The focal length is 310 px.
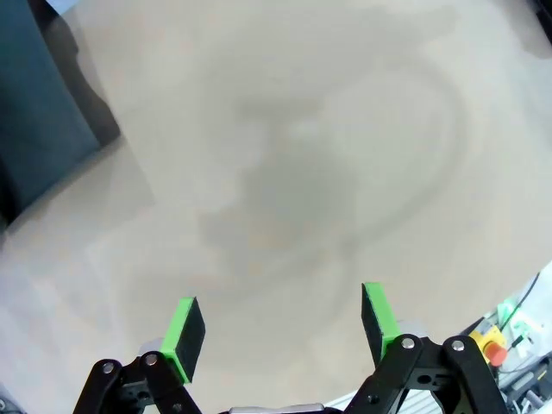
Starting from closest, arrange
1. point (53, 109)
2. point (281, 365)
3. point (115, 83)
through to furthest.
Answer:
point (53, 109) < point (115, 83) < point (281, 365)

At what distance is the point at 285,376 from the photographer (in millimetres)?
352

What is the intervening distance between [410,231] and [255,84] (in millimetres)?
228

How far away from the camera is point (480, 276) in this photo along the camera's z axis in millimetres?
346

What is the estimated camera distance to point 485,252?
34.0 centimetres

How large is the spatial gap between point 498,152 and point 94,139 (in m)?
0.442

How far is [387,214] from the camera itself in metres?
0.322

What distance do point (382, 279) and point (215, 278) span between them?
0.186 m

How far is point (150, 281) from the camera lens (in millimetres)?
320

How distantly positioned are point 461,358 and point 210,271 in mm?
275

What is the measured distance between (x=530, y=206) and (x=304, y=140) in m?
0.332

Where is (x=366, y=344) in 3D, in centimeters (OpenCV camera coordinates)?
(11.0, 16.3, 35.1)

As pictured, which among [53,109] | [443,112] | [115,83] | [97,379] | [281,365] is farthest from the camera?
[281,365]

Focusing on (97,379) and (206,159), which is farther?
(206,159)

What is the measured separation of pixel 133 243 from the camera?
0.312m

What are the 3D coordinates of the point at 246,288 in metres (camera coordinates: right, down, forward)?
(-0.033, 0.083, 0.328)

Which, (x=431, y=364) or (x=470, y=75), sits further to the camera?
(x=470, y=75)

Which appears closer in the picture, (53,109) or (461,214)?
(53,109)

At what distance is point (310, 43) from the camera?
286mm

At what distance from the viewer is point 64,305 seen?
320 millimetres

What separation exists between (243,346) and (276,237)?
138mm

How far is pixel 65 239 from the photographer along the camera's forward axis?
1.004 feet

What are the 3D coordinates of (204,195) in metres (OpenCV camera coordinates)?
(-0.072, -0.016, 0.307)
